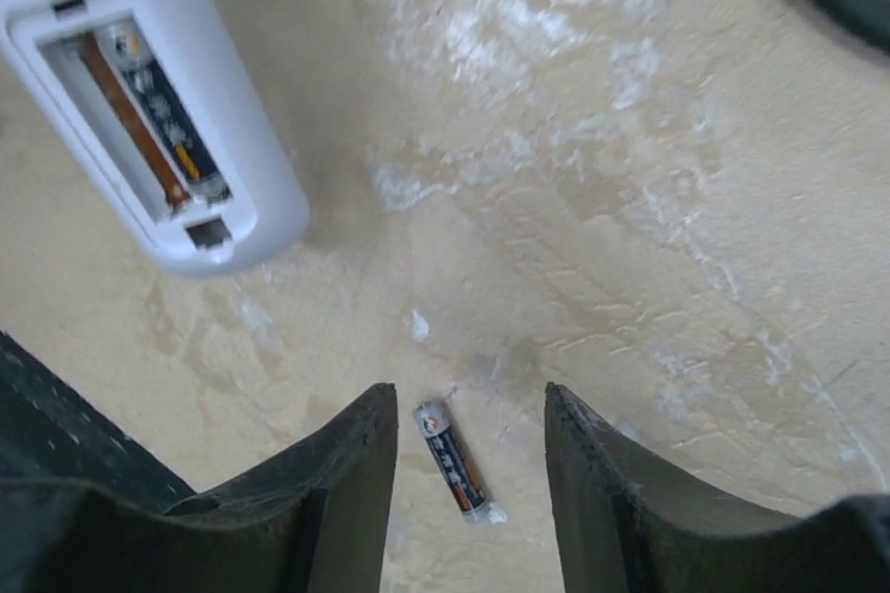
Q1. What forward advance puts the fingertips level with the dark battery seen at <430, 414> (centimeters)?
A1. 3.1

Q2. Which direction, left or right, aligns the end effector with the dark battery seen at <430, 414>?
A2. left

